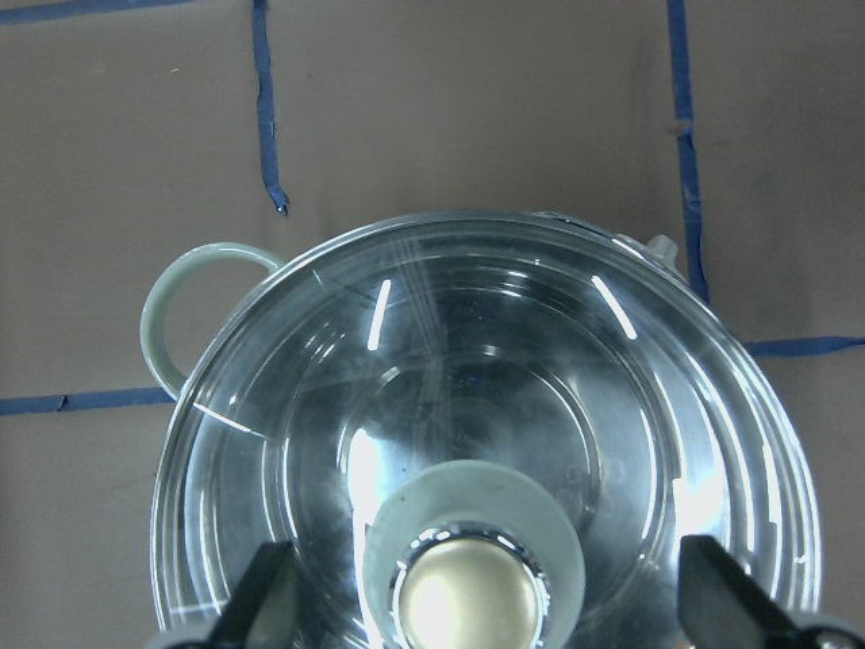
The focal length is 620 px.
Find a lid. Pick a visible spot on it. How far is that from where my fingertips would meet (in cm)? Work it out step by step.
Where the fingertips would meet: pixel (482, 555), depth ≈ 16.0 cm
Lid: pixel (646, 395), depth ≈ 28.3 cm
Ahead = object depth - fingertip depth = 28.3 - 16.0 = 12.3 cm
Right of the fingertips ≈ 8.3 cm
Down from the fingertips ≈ -2.6 cm
Distance = sqrt(ahead^2 + right^2 + down^2) = sqrt(12.3^2 + 8.3^2 + (-2.6)^2) = 15.1 cm
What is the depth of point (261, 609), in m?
0.118
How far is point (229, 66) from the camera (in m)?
0.371
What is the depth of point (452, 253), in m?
0.248
